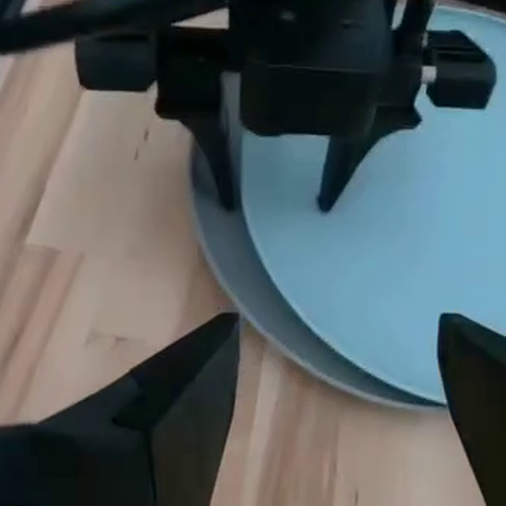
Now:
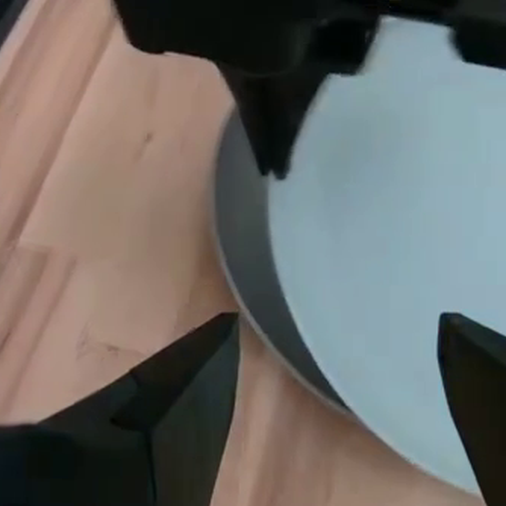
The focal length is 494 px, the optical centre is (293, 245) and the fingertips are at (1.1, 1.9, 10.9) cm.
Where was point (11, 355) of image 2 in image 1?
[24, 349]
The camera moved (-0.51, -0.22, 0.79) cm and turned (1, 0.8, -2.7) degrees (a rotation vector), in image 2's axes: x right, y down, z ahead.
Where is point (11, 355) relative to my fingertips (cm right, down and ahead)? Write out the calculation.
In image 1: (24, 349)
Lens distortion: small
With the camera's turn undone = (24, 349) rotated by (-1, -0.8, 2.7) degrees = (9, 346)
Shift in y = 346 - 355 = -9 px, too small to triangulate
Depth by eye: about 22.3 cm
Right of the camera: about -12.9 cm
Down from the camera: about 5.0 cm
From the fingertips = (right, down, depth) - fingertips = (-12.9, 5.0, 22.3) - (1.1, 1.9, 10.9) = (-14.0, 3.1, 11.4) cm
Is that point where the fingertips would close? no
